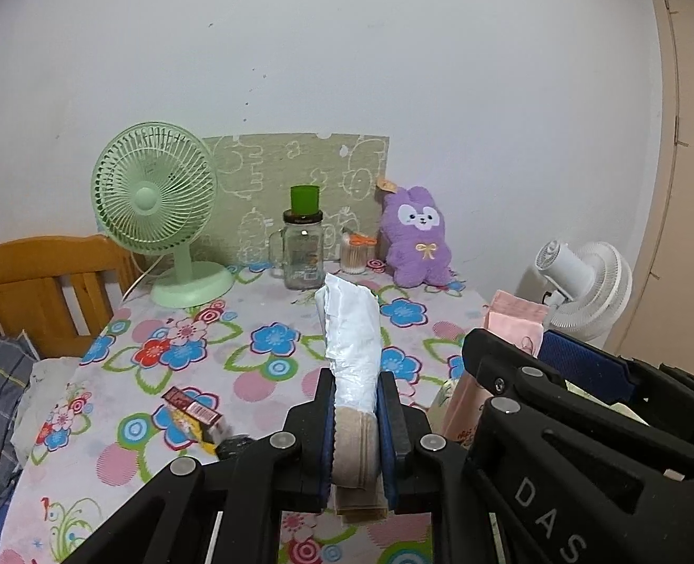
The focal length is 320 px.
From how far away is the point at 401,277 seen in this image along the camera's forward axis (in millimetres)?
622

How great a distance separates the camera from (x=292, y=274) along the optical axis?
0.588 m

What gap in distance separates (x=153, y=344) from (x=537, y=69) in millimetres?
1024

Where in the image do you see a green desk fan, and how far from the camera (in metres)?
(161, 212), 0.414 metres

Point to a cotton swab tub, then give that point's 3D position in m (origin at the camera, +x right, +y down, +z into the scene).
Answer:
[355, 256], at (0.017, -0.051, 0.661)

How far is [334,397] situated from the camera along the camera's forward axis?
0.312 feet

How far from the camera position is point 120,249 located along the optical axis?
58.9cm

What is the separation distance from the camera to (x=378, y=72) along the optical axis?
0.571m

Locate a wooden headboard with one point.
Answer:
[34, 286]

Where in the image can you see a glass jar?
(304, 254)

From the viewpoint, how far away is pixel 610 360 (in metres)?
0.096

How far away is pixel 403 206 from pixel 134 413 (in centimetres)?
59.2

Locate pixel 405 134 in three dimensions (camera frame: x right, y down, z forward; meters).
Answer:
(0.125, -0.320, 0.642)

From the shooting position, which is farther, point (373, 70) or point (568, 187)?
point (568, 187)

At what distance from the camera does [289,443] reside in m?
0.070

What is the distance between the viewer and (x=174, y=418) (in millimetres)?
282

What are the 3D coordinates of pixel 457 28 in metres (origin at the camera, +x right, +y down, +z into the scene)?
(0.244, -0.577, 0.534)

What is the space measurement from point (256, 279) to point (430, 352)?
371 mm

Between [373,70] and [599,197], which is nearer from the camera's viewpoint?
[373,70]

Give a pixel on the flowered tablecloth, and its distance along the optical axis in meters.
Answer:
(243, 362), 0.409 meters

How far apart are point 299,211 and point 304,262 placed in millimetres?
92

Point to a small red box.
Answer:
[193, 413]

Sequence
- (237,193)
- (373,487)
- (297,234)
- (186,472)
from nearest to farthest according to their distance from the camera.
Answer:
(186,472), (373,487), (297,234), (237,193)
